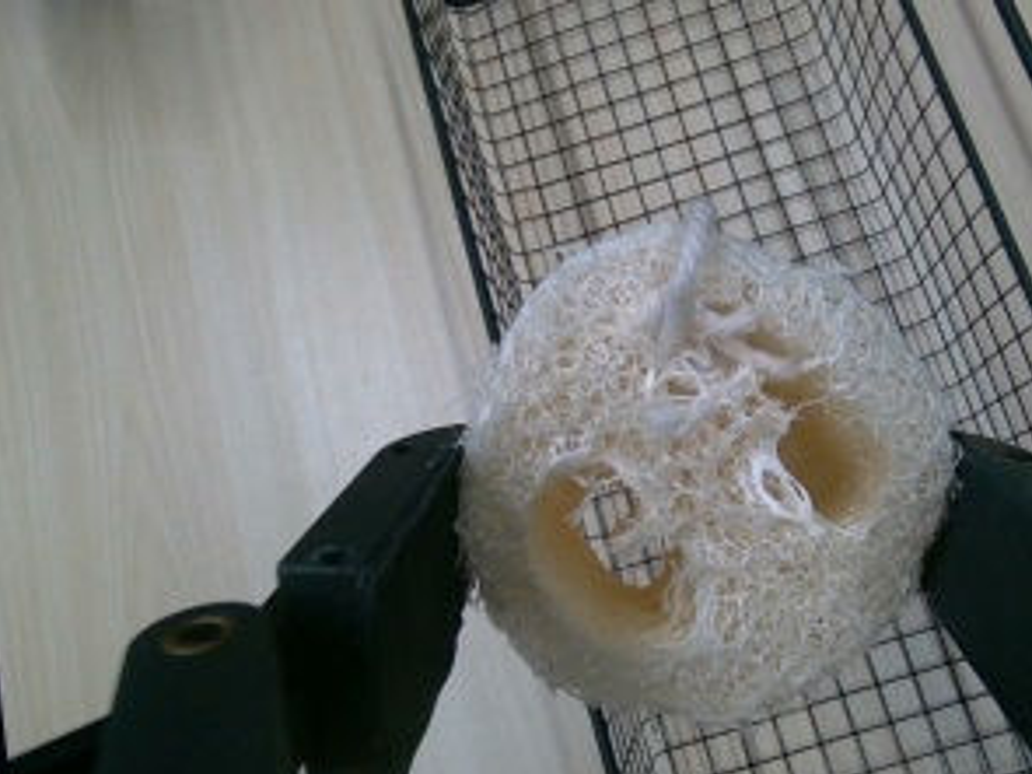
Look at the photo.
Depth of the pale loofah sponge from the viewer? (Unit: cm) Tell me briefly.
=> The pale loofah sponge is at a depth of 7.6 cm.
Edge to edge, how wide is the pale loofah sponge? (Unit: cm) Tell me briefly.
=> The pale loofah sponge has a width of 4.9 cm.
